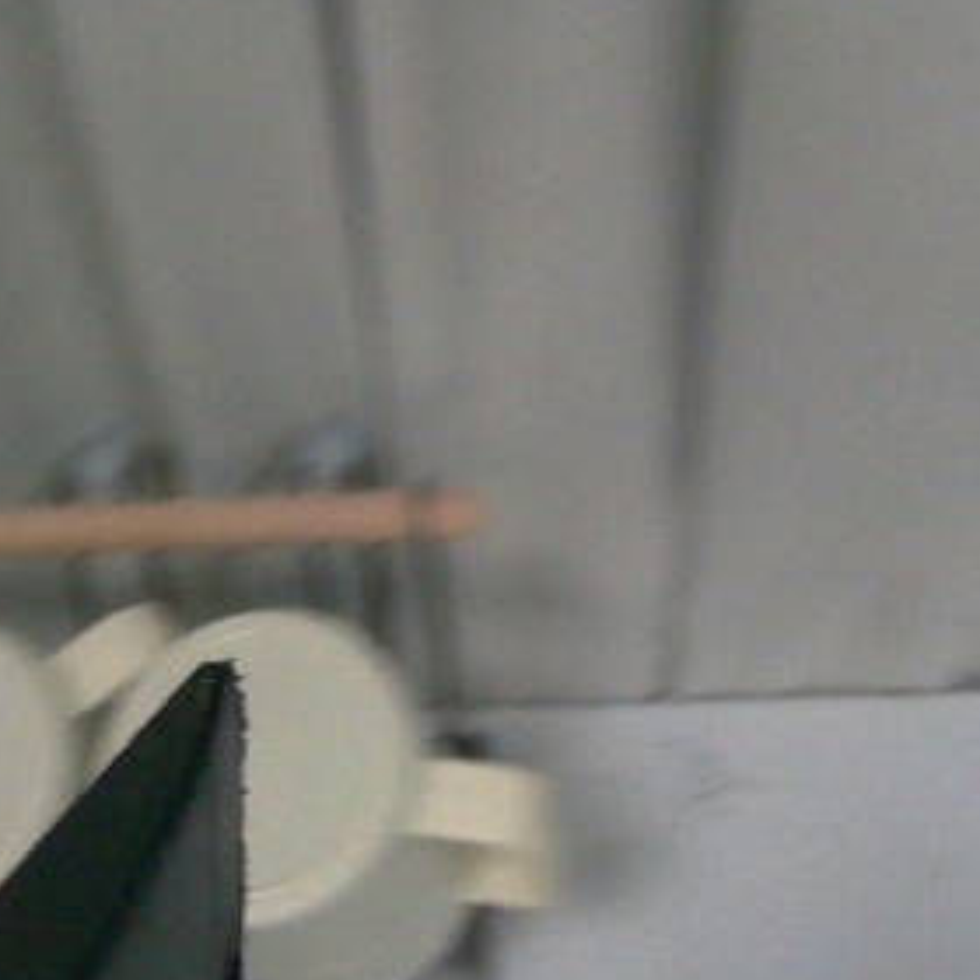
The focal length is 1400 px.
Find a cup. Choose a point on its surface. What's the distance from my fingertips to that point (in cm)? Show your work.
Where the fingertips would meet: pixel (559, 676), depth ≈ 10.0 cm
Cup: pixel (383, 838), depth ≈ 29.4 cm
Ahead = object depth - fingertip depth = 29.4 - 10.0 = 19.4 cm
Right of the fingertips ≈ -2.2 cm
Down from the fingertips ≈ 7.8 cm
Straight-line distance = sqrt(ahead^2 + right^2 + down^2) = sqrt(19.4^2 + (-2.2)^2 + 7.8^2) = 21.0 cm
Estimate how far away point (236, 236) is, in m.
0.36
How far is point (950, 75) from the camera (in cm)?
32.3
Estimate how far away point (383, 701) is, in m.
0.31
